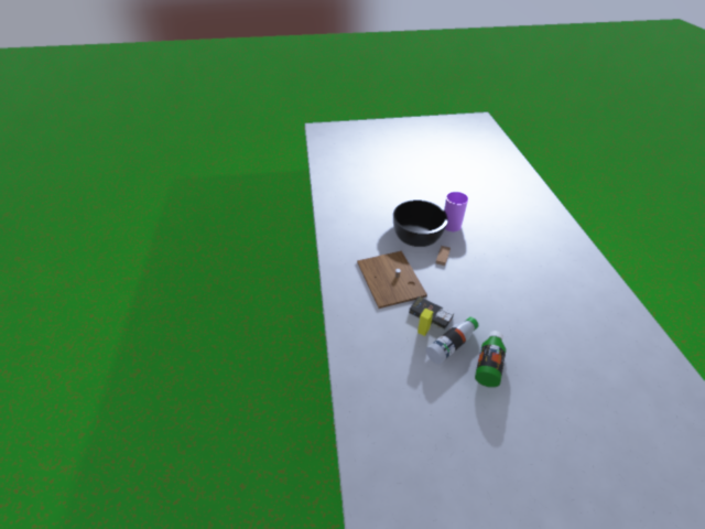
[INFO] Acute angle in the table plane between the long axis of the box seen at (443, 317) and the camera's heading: 56 deg
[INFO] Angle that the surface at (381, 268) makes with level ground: 0 deg
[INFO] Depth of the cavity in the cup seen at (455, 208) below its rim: 4 in
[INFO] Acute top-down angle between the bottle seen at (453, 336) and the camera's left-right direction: 40 deg
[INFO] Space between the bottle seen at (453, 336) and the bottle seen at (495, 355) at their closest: 1 in
